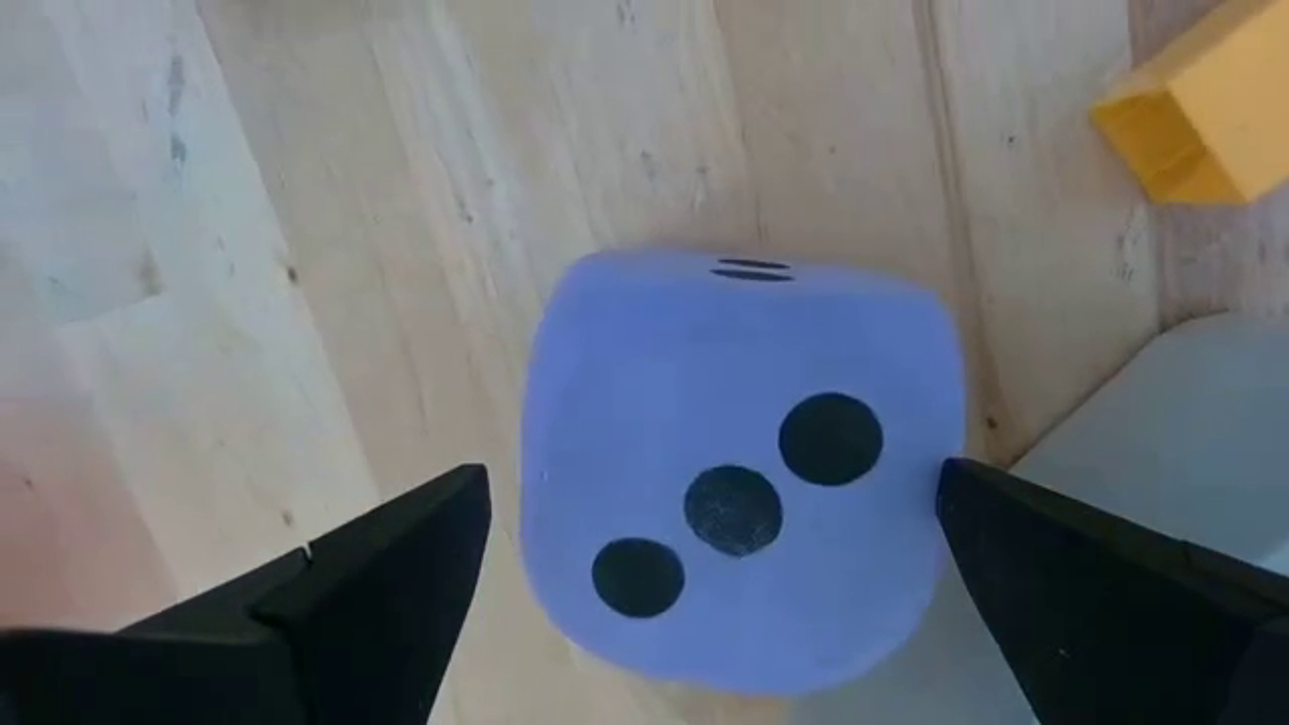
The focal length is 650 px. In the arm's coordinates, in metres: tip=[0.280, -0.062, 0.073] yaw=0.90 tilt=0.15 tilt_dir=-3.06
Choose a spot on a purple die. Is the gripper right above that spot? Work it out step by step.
Purple die: at (736, 512)
Where the gripper would land: (710, 480)
Offset right in the image ≈ 0.004 m
Offset up in the image ≈ -0.005 m
Image right, in the arm's axes = (cos(yaw), sin(yaw)) = (cos(0.90), sin(0.90)) = (0.622, 0.783)
Image up, in the arm's axes = (-sin(yaw), cos(yaw)) = (-0.783, 0.622)
Move = offset right * image right + offset up * image up = 0.004 * (0.622, 0.783) + (-0.005) * (-0.783, 0.622) = (0.006, 0.000) m
Goal = tip + move = (0.280, -0.062) + (0.006, 0.000) = (0.286, -0.062) m
Length of the move = sqrt(0.006^2 + 0.000^2) = 0.006 m
Lined up (within 0.02 m)? 0.006 < 0.02, so yes
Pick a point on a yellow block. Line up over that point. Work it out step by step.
Yellow block: at (1207, 121)
Where the gripper would land: (710, 480)
Offset right in the image ≈ 0.098 m
Offset up in the image ≈ 0.061 m
Image right, in the arm's axes = (cos(yaw), sin(yaw)) = (cos(0.90), sin(0.90)) = (0.622, 0.783)
Image up, in the arm's axes = (-sin(yaw), cos(yaw)) = (-0.783, 0.622)
Move = offset right * image right + offset up * image up = 0.098 * (0.622, 0.783) + 0.061 * (-0.783, 0.622) = (0.013, 0.115) m
Goal = tip + move = (0.280, -0.062) + (0.013, 0.115) = (0.293, 0.053) m
Length of the move = sqrt(0.013^2 + 0.115^2) = 0.116 m
Lined up before moving (within 0.02 m)? 0.116 >= 0.02, so no
